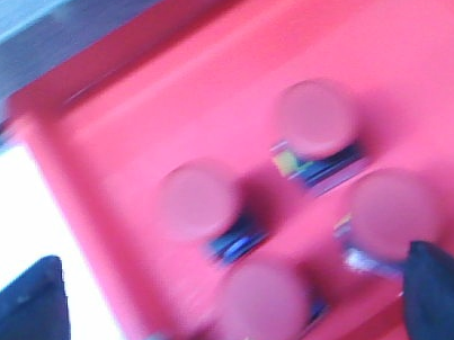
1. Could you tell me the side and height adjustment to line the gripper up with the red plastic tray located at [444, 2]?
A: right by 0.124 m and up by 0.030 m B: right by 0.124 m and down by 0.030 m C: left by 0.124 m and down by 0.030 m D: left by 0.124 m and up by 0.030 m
A
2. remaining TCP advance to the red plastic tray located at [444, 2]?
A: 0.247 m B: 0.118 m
A
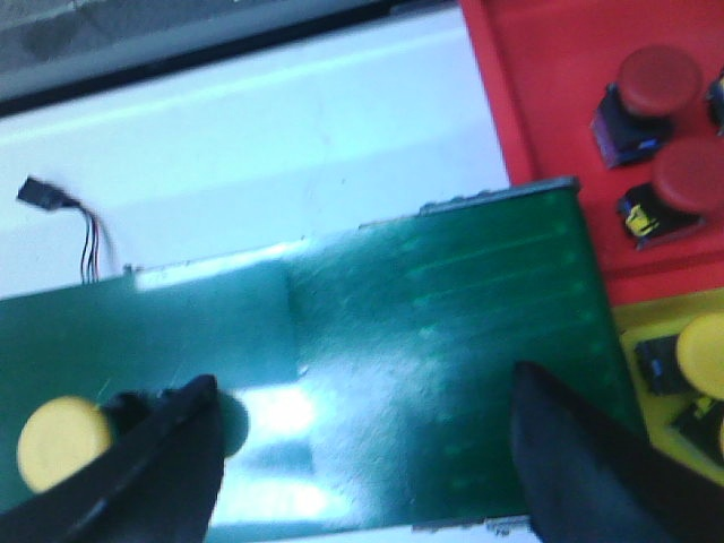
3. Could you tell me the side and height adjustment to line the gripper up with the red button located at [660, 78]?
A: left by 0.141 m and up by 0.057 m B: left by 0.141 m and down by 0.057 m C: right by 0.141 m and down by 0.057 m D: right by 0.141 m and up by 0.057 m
D
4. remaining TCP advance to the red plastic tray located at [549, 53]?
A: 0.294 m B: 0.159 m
A
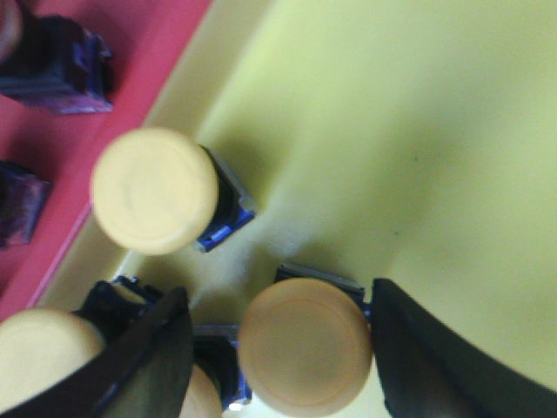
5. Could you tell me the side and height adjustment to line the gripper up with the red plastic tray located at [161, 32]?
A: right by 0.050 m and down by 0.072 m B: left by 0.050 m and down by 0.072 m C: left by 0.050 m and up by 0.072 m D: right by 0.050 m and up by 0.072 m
C
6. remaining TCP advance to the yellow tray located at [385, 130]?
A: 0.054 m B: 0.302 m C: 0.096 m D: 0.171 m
C
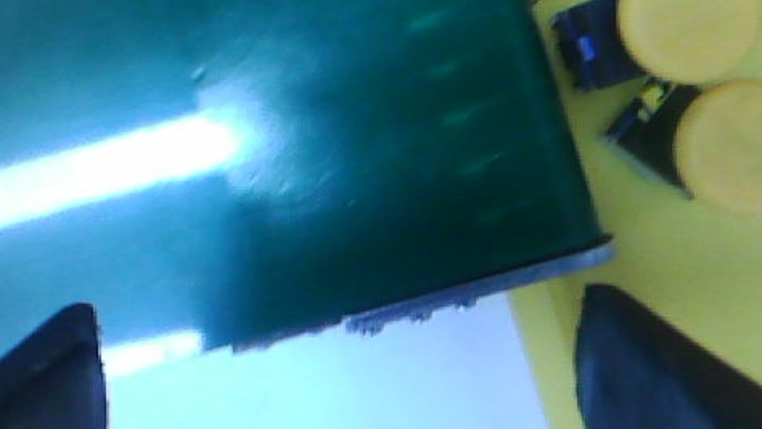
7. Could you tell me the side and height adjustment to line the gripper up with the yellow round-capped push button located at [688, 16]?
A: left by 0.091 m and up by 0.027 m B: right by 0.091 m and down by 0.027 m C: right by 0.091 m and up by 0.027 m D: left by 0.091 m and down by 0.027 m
C
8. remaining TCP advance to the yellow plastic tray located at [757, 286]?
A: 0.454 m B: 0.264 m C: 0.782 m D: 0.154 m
D
